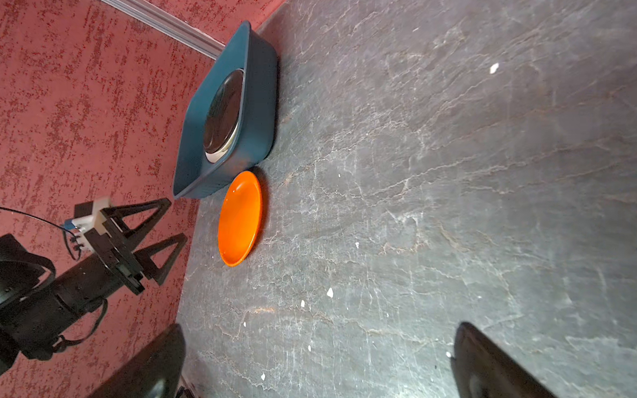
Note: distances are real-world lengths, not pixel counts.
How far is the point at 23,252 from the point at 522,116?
0.52m

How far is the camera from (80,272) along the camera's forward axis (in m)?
0.34

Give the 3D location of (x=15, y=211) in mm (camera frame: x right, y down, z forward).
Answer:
(-573, 21, 511)

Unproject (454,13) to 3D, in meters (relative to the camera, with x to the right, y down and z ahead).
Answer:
(0.122, -0.156, 0.242)

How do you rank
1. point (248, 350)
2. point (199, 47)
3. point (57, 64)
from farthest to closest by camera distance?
point (199, 47) → point (57, 64) → point (248, 350)

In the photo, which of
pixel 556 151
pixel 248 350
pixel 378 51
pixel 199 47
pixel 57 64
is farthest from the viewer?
pixel 199 47

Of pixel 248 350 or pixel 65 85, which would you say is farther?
pixel 65 85

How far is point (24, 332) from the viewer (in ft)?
1.01

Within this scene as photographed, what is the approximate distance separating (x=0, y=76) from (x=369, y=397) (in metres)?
0.80

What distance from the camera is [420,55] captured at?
262 mm

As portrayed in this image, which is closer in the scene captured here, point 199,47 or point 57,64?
point 57,64

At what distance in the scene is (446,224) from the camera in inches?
8.54

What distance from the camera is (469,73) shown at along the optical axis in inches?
8.76

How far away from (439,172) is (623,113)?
105mm

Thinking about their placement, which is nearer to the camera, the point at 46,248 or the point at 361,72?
the point at 361,72

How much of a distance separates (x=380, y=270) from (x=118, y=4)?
796 millimetres

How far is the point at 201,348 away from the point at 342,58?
525mm

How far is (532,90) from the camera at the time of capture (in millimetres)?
187

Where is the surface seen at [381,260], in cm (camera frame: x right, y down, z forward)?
(5.8, 5.2, 25.6)

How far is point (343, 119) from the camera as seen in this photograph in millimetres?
331

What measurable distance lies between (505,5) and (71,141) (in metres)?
0.77

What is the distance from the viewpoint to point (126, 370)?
7.7 cm

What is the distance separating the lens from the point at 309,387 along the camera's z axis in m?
0.30
